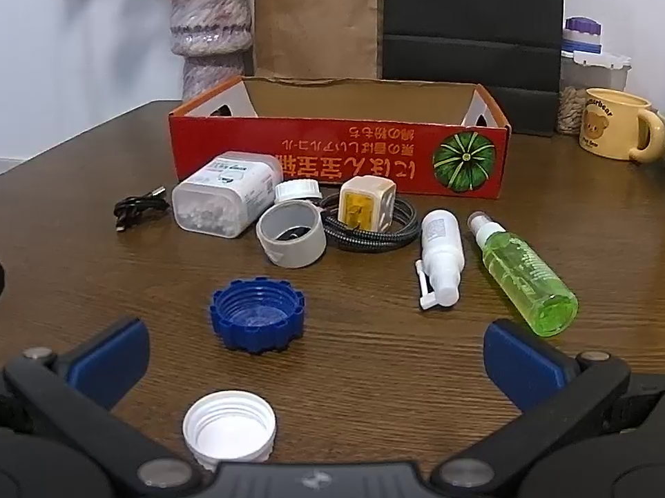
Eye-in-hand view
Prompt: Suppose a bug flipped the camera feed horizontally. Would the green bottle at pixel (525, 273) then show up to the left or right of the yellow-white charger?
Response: left

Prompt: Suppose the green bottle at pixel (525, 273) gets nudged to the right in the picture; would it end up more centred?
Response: no

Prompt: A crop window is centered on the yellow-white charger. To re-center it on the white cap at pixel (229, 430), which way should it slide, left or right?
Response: left

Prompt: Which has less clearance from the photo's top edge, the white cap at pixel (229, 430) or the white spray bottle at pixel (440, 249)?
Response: the white spray bottle

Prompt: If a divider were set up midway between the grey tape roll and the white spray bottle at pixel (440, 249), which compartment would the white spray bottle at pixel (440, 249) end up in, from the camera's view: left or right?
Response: right

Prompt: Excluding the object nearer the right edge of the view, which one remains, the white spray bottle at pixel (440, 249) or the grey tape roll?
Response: the grey tape roll

